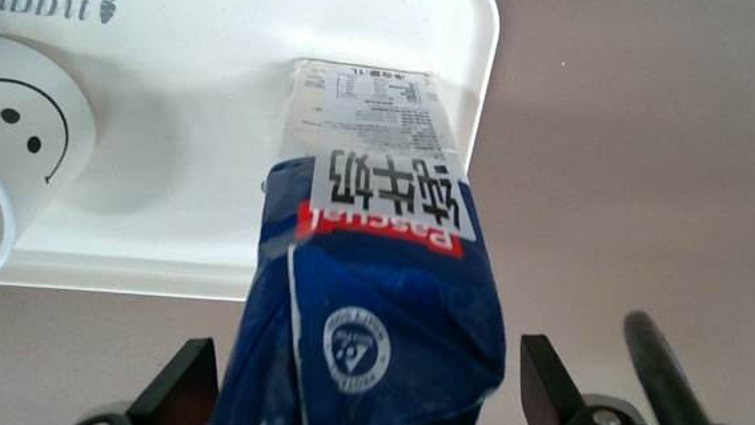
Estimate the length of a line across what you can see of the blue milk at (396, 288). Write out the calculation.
Real size ≈ 6.2 cm
Edge pixels: (257, 258), (501, 312)
Size in the image = √((501 − 257)² + (312 − 258)²) = 250 px
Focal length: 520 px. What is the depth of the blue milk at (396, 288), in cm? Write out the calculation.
Distance = focal length × real size ÷ size in the image = 520 × 6.2 ÷ 250 = 12.9 cm
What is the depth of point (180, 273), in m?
0.330
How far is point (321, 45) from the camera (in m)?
0.265
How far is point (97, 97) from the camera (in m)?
0.271
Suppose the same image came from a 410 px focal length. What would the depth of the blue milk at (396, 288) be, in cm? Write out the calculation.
Distance = focal length × real size ÷ size in the image = 410 × 6.2 ÷ 250 = 10.2 cm
